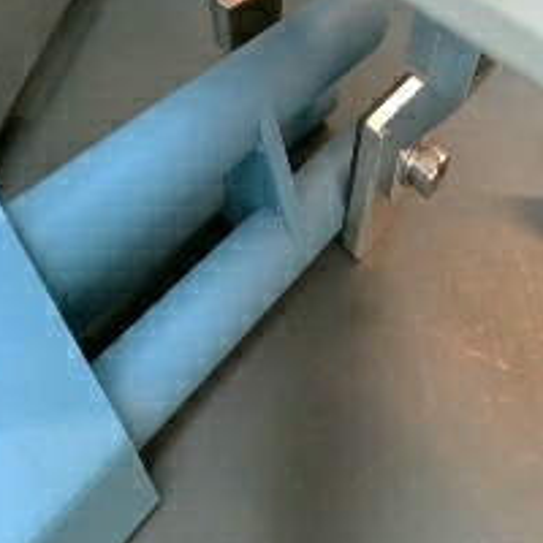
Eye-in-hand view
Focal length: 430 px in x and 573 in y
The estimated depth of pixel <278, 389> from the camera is 0.12 metres.
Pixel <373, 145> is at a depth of 0.12 metres.
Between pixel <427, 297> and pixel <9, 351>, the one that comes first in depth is pixel <9, 351>.
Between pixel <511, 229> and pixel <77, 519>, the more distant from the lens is pixel <511, 229>.
